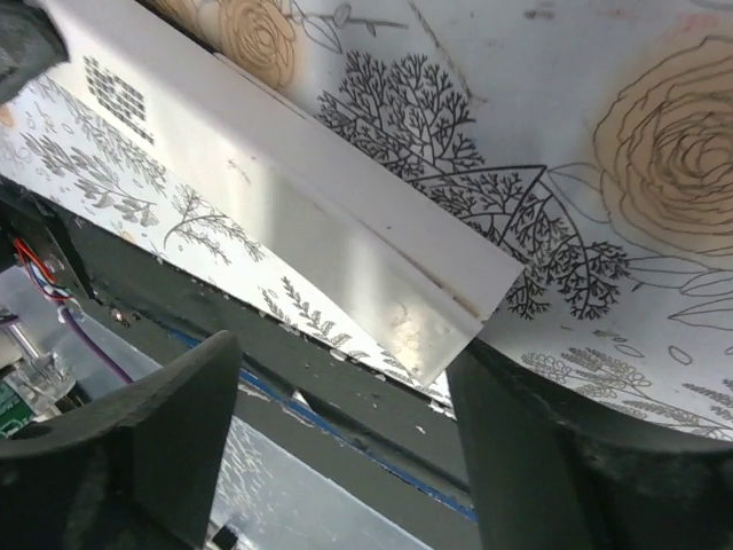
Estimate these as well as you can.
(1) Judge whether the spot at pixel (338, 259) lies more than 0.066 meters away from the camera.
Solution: yes
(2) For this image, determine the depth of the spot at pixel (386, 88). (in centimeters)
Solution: roughly 11.5 centimeters
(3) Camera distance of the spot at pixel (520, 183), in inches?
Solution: roughly 4.3 inches
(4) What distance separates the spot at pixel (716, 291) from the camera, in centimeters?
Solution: roughly 9.9 centimeters
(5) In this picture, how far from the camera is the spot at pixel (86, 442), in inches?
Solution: roughly 2.6 inches
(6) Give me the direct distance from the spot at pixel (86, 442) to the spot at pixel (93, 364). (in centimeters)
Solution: roughly 53.9 centimeters
